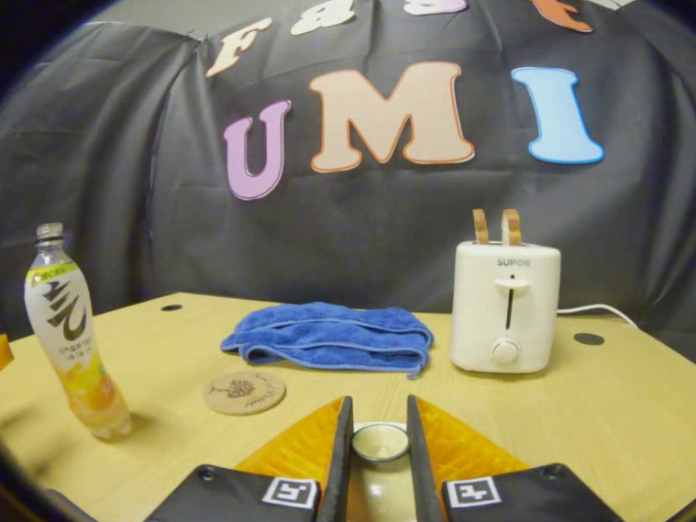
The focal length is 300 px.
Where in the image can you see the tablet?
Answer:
There isn't a tablet in this view.
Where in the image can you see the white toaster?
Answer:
(504, 308)
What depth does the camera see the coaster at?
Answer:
0.279m
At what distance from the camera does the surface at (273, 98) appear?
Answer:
0.726m
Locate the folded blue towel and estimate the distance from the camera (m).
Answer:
(332, 337), 0.389m
